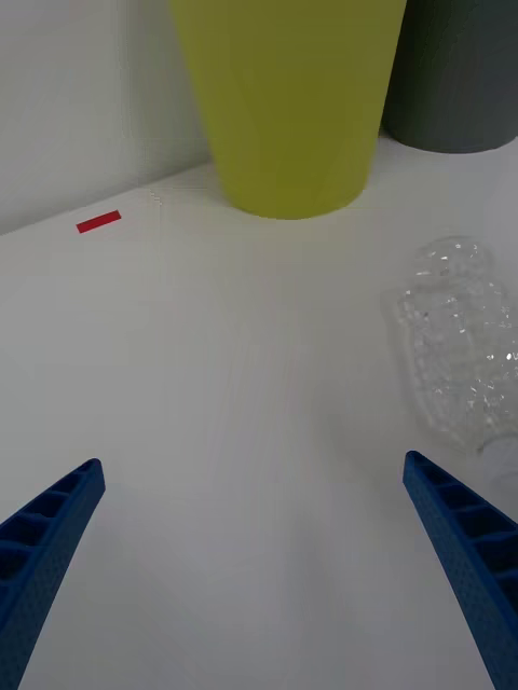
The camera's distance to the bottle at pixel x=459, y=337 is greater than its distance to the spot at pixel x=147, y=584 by 0.075 meters.
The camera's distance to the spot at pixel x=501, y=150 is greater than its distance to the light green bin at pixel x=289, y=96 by 0.129 meters.
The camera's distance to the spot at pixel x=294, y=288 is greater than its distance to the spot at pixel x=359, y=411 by 0.079 meters.
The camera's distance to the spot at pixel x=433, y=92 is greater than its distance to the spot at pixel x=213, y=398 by 0.124 meters.
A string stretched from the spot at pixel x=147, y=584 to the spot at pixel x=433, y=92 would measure 0.485 meters.
